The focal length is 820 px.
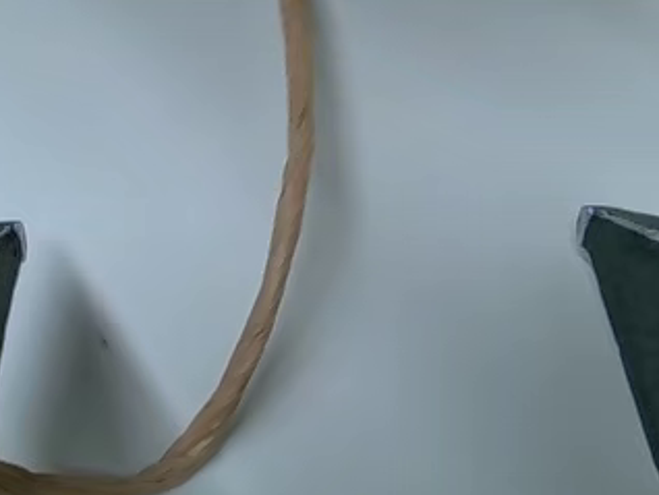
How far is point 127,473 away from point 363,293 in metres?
0.039

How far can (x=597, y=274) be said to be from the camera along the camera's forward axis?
0.103m

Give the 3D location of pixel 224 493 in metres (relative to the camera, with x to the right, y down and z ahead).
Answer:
(-0.013, 0.031, 0.106)

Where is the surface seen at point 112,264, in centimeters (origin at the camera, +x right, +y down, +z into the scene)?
(-3.1, 0.2, 11.6)

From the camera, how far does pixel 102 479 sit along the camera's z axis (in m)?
0.105

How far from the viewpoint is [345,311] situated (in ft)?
0.372

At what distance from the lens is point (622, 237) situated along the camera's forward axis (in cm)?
9.7

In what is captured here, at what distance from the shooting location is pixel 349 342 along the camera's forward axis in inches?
4.41

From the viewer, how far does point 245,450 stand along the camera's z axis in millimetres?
108

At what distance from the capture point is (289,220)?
11.5 cm

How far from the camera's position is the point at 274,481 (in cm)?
10.7

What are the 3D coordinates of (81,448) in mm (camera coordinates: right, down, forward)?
(-32, 26, 107)

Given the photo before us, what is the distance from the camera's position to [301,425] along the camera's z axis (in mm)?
109
